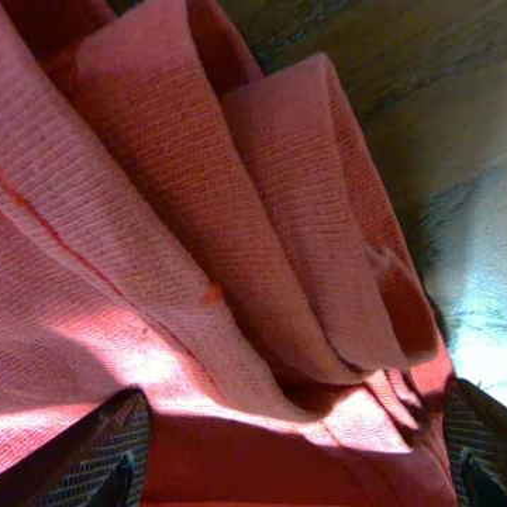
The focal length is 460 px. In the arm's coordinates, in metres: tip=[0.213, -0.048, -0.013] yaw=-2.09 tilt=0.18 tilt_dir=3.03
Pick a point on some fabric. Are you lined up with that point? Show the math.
Fabric: at (120, 230)
Where the gripper would land: (288, 403)
Offset right in the image ≈ -0.023 m
Offset up in the image ≈ 0.049 m
Image right, in the arm's axes = (cos(yaw), sin(yaw)) = (cos(-2.09), sin(-2.09)) = (-0.496, -0.868)
Image up, in the arm's axes = (-sin(yaw), cos(yaw)) = (0.868, -0.496)
Move = offset right · image right + offset up · image up = -0.023 · (-0.496, -0.868) + 0.049 · (0.868, -0.496) = (0.054, -0.004) m
Goal = tip + move = (0.213, -0.048) + (0.054, -0.004) = (0.267, -0.052) m
Length of the move = √(0.054² + (-0.004)²) = 0.054 m
Lined up (within 0.02 m)? 0.054 ≥ 0.02, so no
